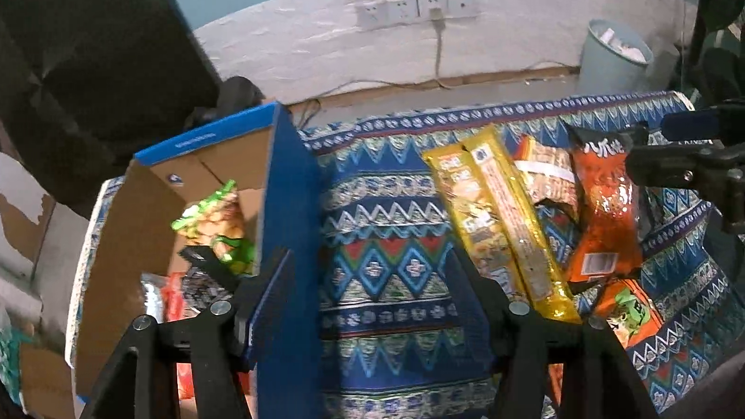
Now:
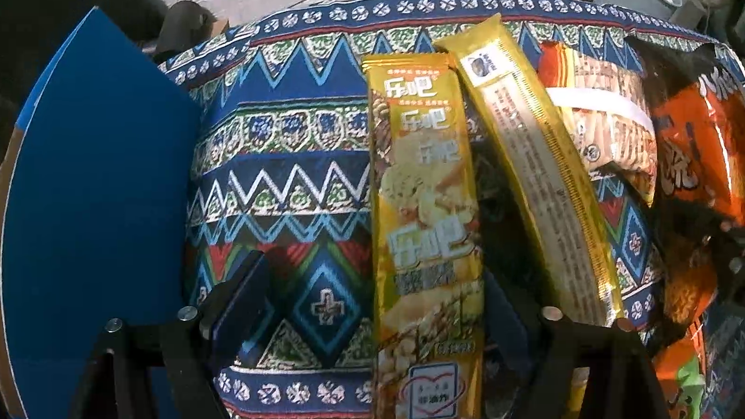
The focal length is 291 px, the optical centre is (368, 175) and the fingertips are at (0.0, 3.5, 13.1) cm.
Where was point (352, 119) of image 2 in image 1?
[420, 181]
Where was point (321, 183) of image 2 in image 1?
[408, 210]
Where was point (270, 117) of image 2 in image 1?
[377, 179]
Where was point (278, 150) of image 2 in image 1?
[385, 195]
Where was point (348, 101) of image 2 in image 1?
[417, 172]
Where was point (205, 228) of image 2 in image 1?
[340, 236]
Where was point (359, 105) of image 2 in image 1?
[422, 174]
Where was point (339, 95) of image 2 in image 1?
[412, 169]
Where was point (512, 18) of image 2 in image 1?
[500, 121]
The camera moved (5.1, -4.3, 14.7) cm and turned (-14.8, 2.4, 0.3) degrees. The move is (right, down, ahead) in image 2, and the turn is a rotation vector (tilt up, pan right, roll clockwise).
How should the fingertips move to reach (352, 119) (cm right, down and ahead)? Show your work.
In image 1: (420, 181)
Lens distortion: small
Corrected for the turn = (420, 181) rotated by (14.8, -2.4, -0.3) degrees = (409, 104)
Disparity in x = 409 - 352 = 57 px
Pixels from centre = 409 - 368 = 41 px
Depth = (focal length * move right - pixels from centre * move ahead) / disparity = (291 * 5.1 - 41 * 14.7) / 57 = (1484.1 - 602.7) / 57 = 881.4 / 57 = 15.5 cm
Right of the camera = (x - centre x) * depth / focal length = (352 - 368) * 15.5 / 291 = -0.9 cm
Down from the camera = (y - centre y) * depth / focal length = (119 - 175) * 15.5 / 291 = -3.0 cm
From the fingertips = (right, down, depth) - fingertips = (-0.9, -3.0, 15.5) - (0.0, 3.5, 13.1) = (-0.9, -6.5, 2.4) cm
Between the fingers? no
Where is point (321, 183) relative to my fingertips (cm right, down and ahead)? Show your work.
In image 1: (408, 210)
Lens distortion: small
Corrected for the turn = (408, 210) rotated by (14.8, -2.4, -0.3) degrees = (396, 134)
Disparity in x = 396 - 321 = 75 px
Pixels from centre = 396 - 368 = 28 px
Depth = (focal length * move right - pixels from centre * move ahead) / disparity = (291 * 5.1 - 28 * 14.7) / 75 = (1484.1 - 411.6) / 75 = 1072.5 / 75 = 14.3 cm
Right of the camera = (x - centre x) * depth / focal length = (321 - 368) * 14.3 / 291 = -2.3 cm
Down from the camera = (y - centre y) * depth / focal length = (183 - 175) * 14.3 / 291 = 0.4 cm
From the fingertips = (right, down, depth) - fingertips = (-2.3, 0.4, 14.3) - (0.0, 3.5, 13.1) = (-2.3, -3.1, 1.2) cm
Between the fingers? no
